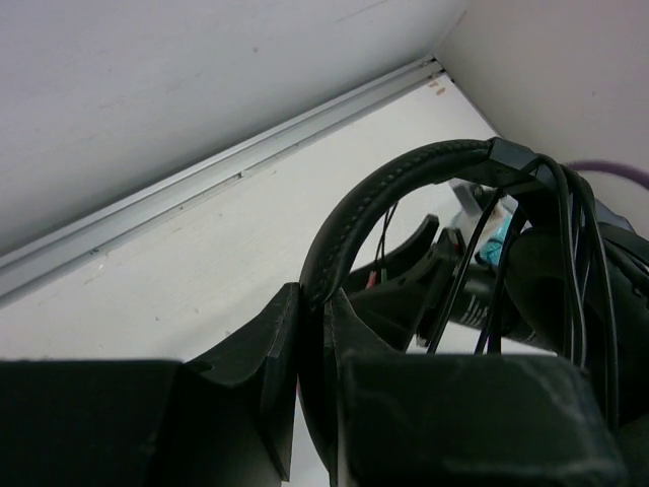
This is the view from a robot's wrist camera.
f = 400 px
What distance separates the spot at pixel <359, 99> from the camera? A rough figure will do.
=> 70 centimeters
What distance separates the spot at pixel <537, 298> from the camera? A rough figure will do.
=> 20 centimeters
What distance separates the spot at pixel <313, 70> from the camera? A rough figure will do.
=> 59 centimeters
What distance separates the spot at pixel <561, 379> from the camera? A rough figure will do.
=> 3 centimeters
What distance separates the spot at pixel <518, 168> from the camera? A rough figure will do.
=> 16 centimeters
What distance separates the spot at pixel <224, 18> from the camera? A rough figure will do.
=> 39 centimeters
